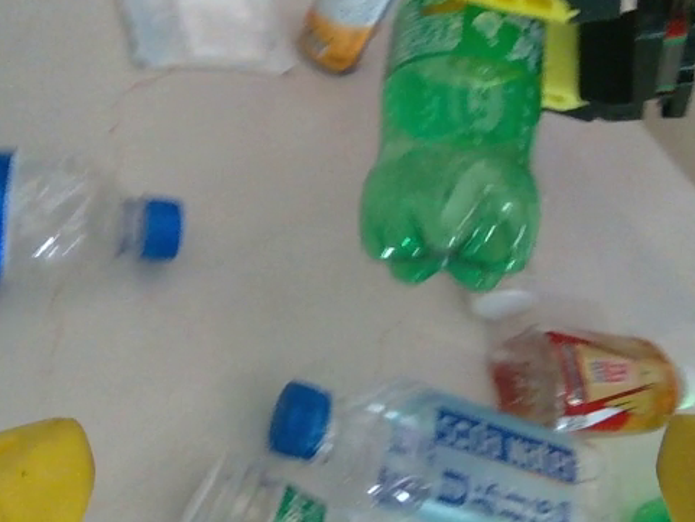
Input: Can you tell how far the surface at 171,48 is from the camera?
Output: Roughly 360 millimetres
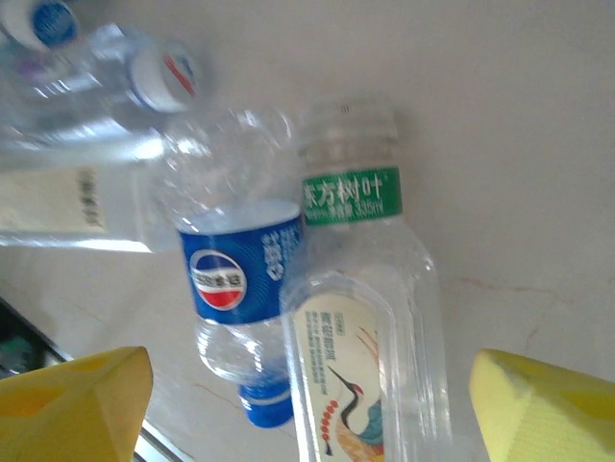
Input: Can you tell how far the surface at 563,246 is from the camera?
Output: Roughly 149 millimetres
